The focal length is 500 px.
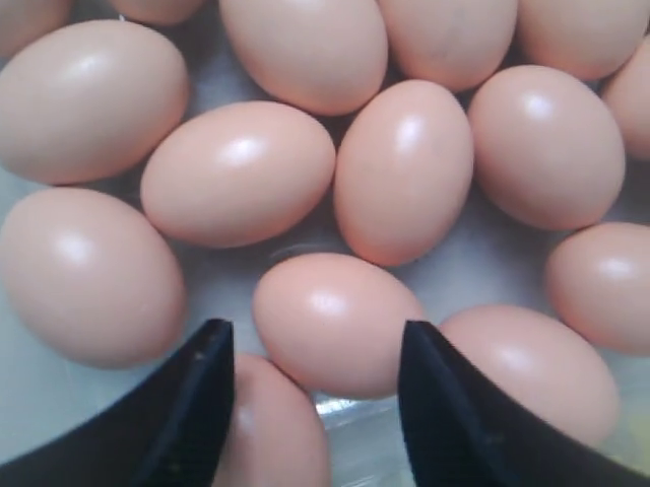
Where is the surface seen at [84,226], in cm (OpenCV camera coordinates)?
(-6.3, 0.1, 13.4)

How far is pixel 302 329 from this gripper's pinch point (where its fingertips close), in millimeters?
18

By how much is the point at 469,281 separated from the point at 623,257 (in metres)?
0.055

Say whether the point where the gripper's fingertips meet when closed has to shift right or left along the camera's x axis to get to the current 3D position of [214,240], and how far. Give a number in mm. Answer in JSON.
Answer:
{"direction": "left", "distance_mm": 31}

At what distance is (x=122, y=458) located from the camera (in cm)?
6.4

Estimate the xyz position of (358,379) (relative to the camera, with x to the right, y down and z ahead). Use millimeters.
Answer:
(9, 43, 136)

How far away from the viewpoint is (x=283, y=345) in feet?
0.450

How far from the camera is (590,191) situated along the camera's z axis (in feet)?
0.501

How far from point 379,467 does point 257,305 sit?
3.73 inches

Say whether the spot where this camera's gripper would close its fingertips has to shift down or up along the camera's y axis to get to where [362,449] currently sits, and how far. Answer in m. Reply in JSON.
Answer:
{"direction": "down", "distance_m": 0.055}

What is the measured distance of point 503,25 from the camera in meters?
0.151

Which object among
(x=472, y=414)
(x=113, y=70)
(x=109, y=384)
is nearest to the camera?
(x=472, y=414)

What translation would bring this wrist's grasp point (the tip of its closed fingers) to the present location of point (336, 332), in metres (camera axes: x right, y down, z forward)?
(0.004, -0.002, 0.014)

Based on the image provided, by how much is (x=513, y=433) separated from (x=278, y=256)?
0.393 feet

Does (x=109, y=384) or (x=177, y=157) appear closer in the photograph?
(x=177, y=157)

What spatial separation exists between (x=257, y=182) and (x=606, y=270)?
0.109 metres

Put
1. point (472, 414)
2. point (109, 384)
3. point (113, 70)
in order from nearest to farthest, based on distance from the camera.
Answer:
1. point (472, 414)
2. point (113, 70)
3. point (109, 384)

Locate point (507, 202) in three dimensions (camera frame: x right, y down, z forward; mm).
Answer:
(60, -7, 165)

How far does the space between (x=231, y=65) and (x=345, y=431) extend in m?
0.142

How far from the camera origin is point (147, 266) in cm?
13.6

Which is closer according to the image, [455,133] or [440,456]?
[440,456]

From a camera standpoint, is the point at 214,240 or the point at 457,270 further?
the point at 457,270

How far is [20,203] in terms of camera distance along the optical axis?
0.141 m

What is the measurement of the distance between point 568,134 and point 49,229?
0.147 meters

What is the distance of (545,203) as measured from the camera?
0.157 m

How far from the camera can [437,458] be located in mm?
89

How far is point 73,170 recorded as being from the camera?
140mm
